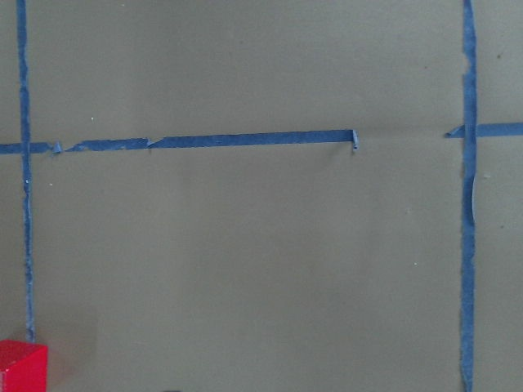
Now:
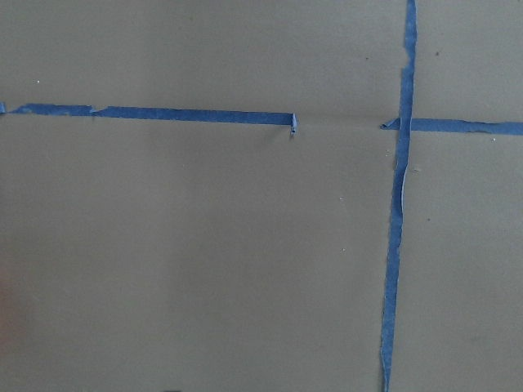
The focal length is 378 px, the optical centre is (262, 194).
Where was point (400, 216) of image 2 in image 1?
[471, 225]
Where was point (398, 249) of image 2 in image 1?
[472, 259]
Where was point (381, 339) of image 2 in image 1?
[461, 351]
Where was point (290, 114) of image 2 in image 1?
[350, 131]
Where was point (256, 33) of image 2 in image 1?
[308, 52]
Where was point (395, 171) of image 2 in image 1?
[463, 180]
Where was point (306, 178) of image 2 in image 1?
[371, 194]
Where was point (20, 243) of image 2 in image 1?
[88, 278]
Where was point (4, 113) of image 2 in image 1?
[60, 151]
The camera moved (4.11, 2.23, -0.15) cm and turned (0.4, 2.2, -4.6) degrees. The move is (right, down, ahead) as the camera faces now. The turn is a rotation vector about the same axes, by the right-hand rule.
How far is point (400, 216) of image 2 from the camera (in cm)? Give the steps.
Match in image 1: (471, 225)
Lens distortion: small
With the camera's turn undone = (471, 225) rotated by (-0.4, -2.2, 4.6) degrees = (449, 243)
Parallax in x = 449 - 400 = 49 px
Pixels from centre = 449 - 262 = 187 px
Depth = (focal length × move right - pixels from centre × move ahead) / parallax = (378 × 4.11 - 187 × (-0.15)) / 49 = (1553.58 - (-28.05)) / 49 = 1581.63 / 49 = 32.3 cm
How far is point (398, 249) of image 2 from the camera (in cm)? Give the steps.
Match in image 1: (472, 259)
Lens distortion: small
With the camera's turn undone = (472, 259) rotated by (-0.4, -2.2, 4.6) degrees = (448, 276)
Parallax in x = 448 - 398 = 50 px
Pixels from centre = 448 - 262 = 186 px
Depth = (focal length × move right - pixels from centre × move ahead) / parallax = (378 × 4.11 - 186 × (-0.15)) / 50 = (1553.58 - (-27.9)) / 50 = 1581.48 / 50 = 31.6 cm
